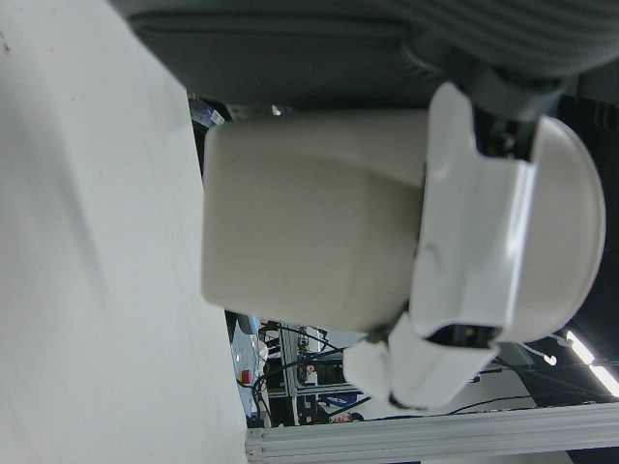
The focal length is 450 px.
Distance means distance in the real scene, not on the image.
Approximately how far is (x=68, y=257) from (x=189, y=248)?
0.23 metres

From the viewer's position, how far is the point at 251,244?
99 mm

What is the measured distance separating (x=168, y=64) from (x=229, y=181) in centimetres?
2.7

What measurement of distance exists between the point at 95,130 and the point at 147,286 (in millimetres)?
129

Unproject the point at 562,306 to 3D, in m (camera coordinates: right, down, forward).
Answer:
(0.057, 0.018, 0.102)

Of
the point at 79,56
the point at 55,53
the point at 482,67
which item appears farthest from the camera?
the point at 79,56

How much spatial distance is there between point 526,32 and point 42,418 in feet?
0.83

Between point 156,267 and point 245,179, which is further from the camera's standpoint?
point 156,267

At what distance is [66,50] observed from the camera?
26.3cm

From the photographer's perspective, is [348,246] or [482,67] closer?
[482,67]

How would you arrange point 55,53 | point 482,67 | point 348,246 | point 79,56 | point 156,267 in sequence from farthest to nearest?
point 156,267 > point 79,56 > point 55,53 > point 348,246 > point 482,67

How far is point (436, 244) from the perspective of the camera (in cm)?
8.0

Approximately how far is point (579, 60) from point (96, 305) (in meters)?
0.28

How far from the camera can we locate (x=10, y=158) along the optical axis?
0.21 m

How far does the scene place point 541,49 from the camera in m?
0.06

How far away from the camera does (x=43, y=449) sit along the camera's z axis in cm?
21.5

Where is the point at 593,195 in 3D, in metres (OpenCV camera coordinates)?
(0.063, -0.008, 0.100)

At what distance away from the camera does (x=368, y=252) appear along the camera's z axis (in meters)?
0.10

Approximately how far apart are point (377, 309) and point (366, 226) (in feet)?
0.06

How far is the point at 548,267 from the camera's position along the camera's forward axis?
100 millimetres

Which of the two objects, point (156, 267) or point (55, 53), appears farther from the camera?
point (156, 267)

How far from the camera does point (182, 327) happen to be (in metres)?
0.44

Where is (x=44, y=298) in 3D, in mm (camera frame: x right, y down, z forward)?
(-135, 34, 225)
